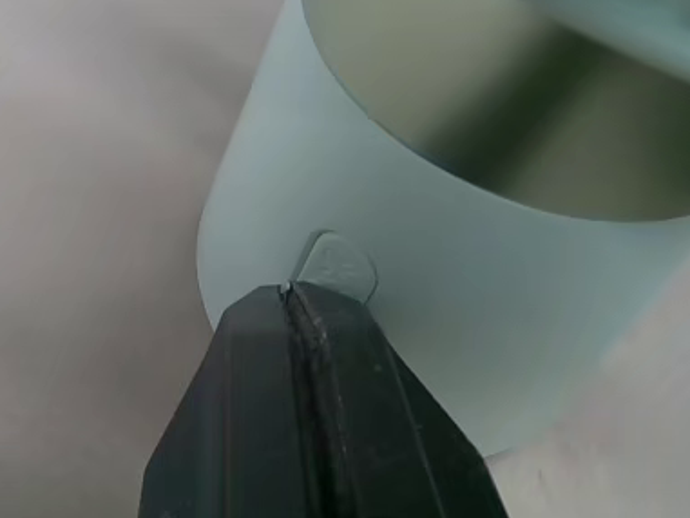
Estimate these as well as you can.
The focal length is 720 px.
Pixel [504, 415] or pixel [520, 229], which one's closer? Return JSON.
Answer: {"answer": "pixel [520, 229]"}
How far away from the viewer does pixel [82, 450] sit, in mm? Return JSON.
Answer: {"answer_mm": 104}
what depth is pixel [49, 265] at
Measure in mm. Return JSON.
Answer: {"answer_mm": 120}
